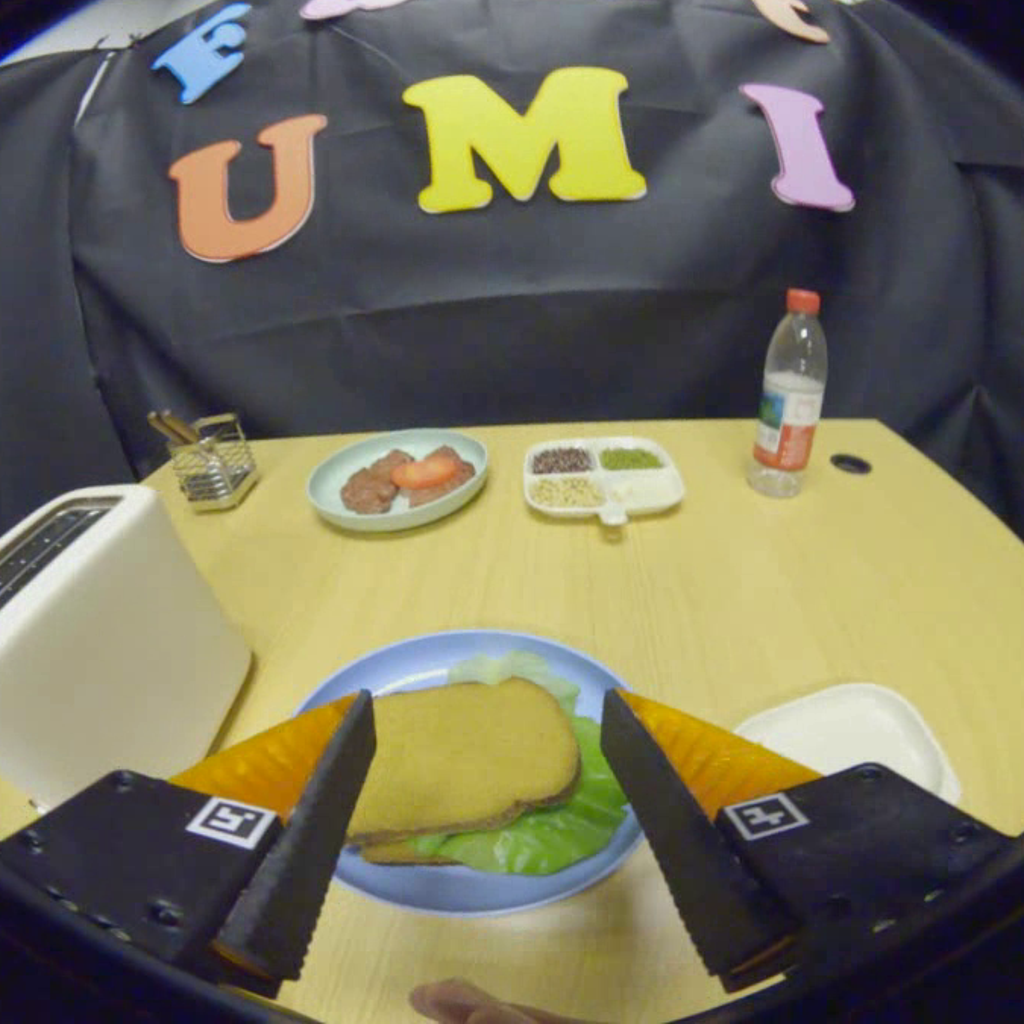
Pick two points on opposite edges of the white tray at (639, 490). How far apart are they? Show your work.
Actual size ≈ 16.0 cm
Edges: (524, 485), (680, 477)
Apparent size = √((680 - 524)² + (485 - 477)²) = 156 px
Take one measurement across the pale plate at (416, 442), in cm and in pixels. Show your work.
Actual size ≈ 20.1 cm
Edges: (310, 498), (487, 462)
Apparent size = √((487 - 310)² + (498 - 462)²) = 181 px
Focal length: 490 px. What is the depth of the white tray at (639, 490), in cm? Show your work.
Distance = focal length × actual size / apparent size = 490 × 16.0 / 156 = 50.3 cm
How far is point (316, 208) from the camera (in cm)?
63.6
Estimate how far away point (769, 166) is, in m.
0.53
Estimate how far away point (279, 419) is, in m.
0.80
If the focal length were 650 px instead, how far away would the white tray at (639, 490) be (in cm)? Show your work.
Distance = focal length × actual size / apparent size = 650 × 16.0 / 156 = 66.7 cm
